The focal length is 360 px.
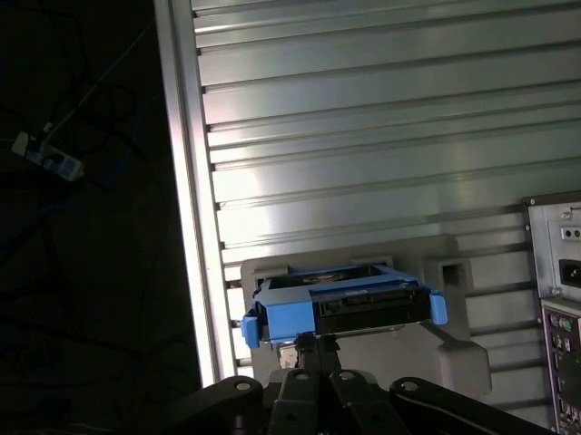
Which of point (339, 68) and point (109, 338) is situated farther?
point (109, 338)

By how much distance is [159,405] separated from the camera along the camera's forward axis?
116.1 centimetres

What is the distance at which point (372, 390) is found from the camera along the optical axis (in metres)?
0.104

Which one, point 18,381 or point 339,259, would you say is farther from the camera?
point 18,381

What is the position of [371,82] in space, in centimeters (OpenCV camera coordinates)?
(8.2, -14.0, 36.1)

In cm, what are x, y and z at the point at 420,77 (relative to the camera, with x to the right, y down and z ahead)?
(13.2, -14.6, 36.1)

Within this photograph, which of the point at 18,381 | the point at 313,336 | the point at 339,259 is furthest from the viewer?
the point at 18,381

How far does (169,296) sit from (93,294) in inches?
9.69

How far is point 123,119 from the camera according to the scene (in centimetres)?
117.0

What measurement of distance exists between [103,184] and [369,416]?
125.4 cm

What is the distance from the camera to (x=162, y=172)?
1169 mm

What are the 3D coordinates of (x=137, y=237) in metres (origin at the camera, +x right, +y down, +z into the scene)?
(-0.495, 0.052, 1.161)

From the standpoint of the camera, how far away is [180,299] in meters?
1.161

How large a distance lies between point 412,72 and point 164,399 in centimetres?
120.8

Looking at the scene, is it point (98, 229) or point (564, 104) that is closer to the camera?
point (564, 104)

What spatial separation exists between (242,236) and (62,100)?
3.750 ft

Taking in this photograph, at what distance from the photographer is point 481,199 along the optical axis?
36.0 centimetres

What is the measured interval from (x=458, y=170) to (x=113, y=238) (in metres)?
1.096

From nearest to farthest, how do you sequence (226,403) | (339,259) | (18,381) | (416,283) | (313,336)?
(226,403)
(313,336)
(416,283)
(339,259)
(18,381)

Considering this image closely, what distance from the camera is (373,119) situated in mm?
361

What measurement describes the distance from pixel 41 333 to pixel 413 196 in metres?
1.262

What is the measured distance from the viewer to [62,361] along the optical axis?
1150 millimetres

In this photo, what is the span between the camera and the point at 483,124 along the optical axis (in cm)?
36.1
